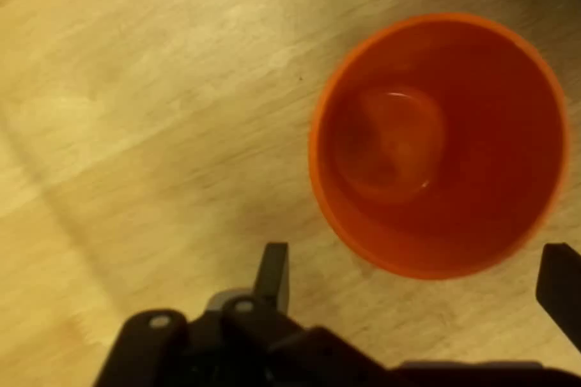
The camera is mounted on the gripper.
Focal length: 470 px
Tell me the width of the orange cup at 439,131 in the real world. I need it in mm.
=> Looks like 76 millimeters.
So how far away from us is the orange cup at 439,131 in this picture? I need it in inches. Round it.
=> It's about 8 inches away.
